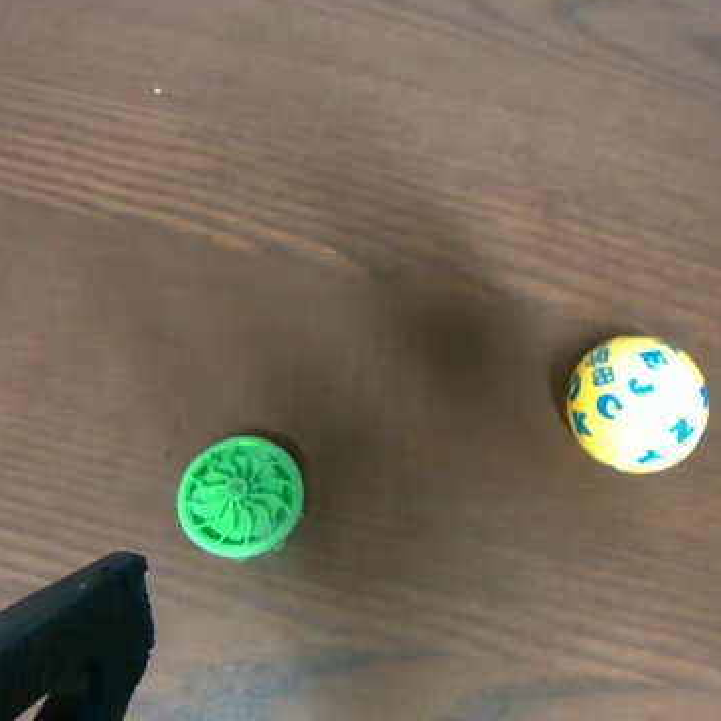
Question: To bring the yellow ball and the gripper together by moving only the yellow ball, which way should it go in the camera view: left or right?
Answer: Left.

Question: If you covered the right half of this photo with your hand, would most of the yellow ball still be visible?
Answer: No.

